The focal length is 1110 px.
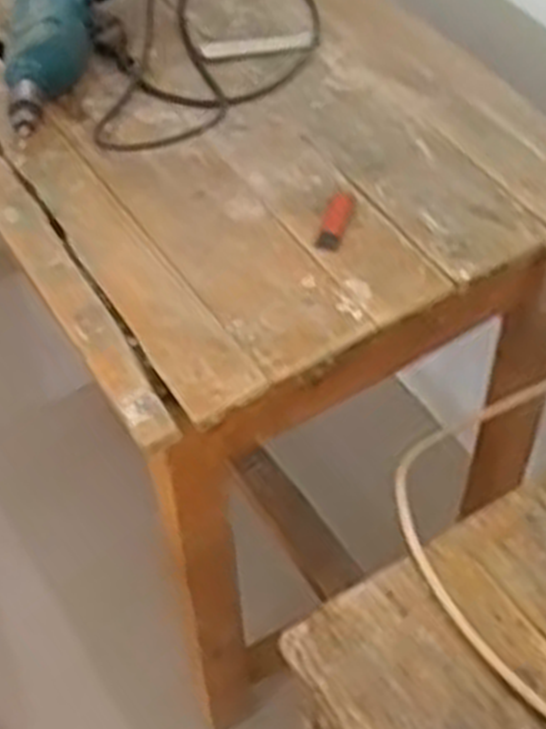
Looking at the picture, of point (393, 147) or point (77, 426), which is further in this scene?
point (77, 426)

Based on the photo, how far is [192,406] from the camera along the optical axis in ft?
2.688

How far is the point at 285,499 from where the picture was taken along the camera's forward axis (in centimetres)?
149.5

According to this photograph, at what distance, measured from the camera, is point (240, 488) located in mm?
1476

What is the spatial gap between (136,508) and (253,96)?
2.369 ft

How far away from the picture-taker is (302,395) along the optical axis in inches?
37.39

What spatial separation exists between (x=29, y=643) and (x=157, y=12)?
88.4cm

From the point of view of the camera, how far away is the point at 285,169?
98.3cm

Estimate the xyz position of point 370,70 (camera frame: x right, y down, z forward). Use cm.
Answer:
(8.8, -27.0, 105.7)

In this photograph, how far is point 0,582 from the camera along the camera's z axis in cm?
156.2

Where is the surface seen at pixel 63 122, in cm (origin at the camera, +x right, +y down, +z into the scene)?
(-19.2, -22.1, 101.6)

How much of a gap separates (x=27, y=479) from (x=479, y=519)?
963mm

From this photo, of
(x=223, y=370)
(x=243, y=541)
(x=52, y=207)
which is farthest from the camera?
(x=243, y=541)

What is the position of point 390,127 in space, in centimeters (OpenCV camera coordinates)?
(10.3, -20.9, 101.5)

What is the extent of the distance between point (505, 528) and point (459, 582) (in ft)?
0.178

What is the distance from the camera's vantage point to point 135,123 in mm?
1009

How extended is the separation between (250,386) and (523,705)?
0.294m

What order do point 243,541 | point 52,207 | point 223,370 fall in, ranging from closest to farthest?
point 223,370
point 52,207
point 243,541

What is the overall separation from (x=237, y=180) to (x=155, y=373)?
8.40 inches

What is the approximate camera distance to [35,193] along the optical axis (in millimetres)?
965

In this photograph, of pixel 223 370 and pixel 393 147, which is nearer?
pixel 223 370

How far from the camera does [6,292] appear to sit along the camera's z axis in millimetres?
2076
